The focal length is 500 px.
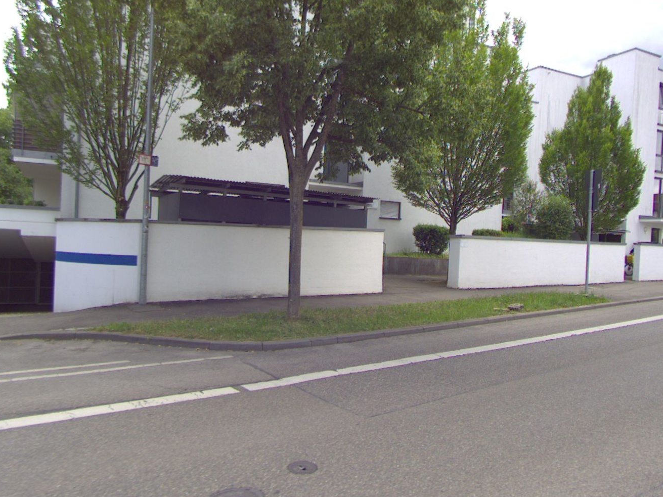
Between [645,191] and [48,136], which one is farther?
[645,191]

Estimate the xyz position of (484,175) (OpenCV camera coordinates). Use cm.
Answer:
(479, -223, 1608)

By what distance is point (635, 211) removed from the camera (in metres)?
32.4

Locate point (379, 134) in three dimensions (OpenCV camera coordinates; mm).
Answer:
(915, -2162, 9873)

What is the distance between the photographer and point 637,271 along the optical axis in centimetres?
2398

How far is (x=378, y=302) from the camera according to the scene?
37.5 ft

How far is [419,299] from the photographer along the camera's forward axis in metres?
12.1

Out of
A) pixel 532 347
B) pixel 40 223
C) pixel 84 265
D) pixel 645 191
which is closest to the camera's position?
pixel 532 347

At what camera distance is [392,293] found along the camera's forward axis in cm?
1320

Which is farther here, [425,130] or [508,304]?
[508,304]

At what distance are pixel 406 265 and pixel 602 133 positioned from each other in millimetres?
12489

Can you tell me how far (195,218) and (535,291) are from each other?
9.53 metres

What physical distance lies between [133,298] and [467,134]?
7057 millimetres

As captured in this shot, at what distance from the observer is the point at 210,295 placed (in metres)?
10.8

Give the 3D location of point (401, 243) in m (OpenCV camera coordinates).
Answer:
(2.98, -0.22, 21.79)

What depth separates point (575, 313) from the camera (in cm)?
1165

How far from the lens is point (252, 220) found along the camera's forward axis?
1163 centimetres

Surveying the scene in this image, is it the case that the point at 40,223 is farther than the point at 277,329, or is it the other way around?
the point at 40,223

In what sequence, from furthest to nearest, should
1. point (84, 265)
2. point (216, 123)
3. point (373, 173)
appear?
point (373, 173) > point (84, 265) > point (216, 123)

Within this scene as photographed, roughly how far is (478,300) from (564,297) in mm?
3173

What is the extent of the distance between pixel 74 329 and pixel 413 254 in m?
14.3

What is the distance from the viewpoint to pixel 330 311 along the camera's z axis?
388 inches

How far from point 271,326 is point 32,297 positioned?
829 inches
